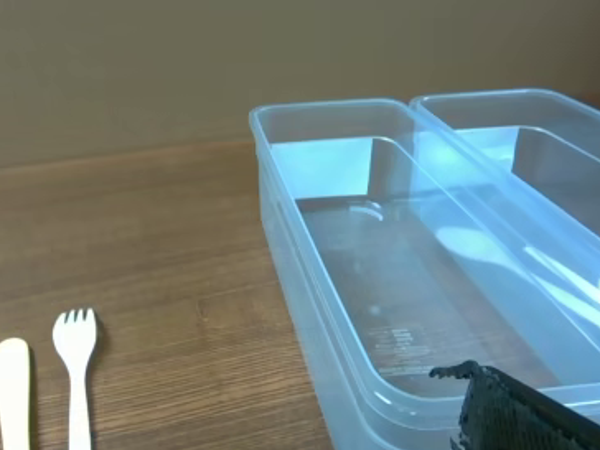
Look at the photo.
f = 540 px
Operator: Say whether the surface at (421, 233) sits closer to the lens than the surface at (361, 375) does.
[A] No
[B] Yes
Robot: A
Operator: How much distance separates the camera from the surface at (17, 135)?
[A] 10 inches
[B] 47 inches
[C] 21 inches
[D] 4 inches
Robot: C
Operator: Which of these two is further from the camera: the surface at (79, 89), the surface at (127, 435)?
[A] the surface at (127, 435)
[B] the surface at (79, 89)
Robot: B
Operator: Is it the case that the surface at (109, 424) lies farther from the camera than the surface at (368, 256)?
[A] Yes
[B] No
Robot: B
